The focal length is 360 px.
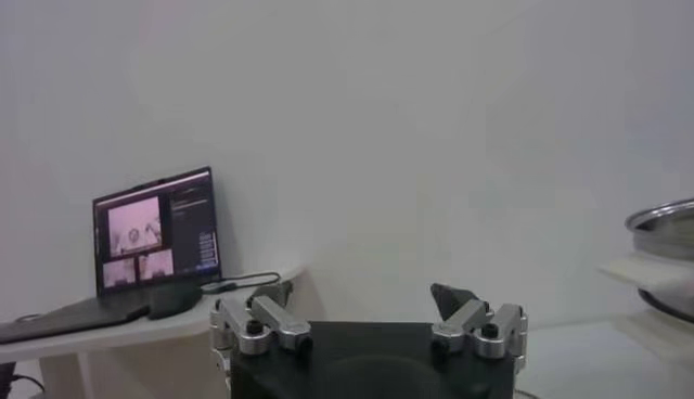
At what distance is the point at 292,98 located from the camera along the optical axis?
795mm

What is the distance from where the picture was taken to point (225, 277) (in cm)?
85.1

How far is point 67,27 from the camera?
96.8 cm

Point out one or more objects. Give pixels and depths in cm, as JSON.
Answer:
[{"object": "laptop", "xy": [154, 241], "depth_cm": 85.2}]

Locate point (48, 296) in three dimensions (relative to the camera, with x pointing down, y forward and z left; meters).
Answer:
(0.272, 1.008, 0.859)

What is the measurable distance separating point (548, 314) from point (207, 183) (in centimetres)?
76.0

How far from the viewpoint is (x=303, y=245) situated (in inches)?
31.34

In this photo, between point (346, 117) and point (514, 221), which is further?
point (346, 117)

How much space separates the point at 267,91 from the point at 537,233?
2.096 feet

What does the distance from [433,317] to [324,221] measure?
0.981 ft

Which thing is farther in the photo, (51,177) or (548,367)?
(51,177)

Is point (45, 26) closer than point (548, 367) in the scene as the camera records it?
No

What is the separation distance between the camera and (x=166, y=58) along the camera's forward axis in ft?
2.896

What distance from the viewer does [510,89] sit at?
0.673 metres

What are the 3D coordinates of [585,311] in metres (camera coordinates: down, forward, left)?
(0.200, 0.640, -0.428)

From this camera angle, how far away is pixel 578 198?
64.4cm

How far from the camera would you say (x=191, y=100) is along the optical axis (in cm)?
86.7

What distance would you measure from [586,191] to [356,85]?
0.486 m
